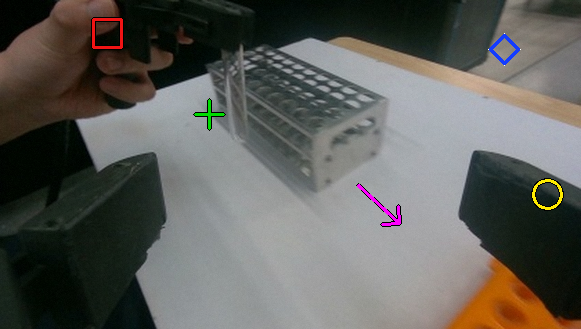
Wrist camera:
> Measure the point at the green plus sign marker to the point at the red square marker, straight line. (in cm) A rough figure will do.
24 cm.
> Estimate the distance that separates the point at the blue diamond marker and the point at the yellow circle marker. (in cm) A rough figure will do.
274 cm.
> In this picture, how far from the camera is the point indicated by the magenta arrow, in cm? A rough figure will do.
28 cm.
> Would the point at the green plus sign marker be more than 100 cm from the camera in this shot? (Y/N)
N.
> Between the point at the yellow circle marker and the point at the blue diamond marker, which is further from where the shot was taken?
The point at the blue diamond marker.
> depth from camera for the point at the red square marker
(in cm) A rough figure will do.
22 cm.
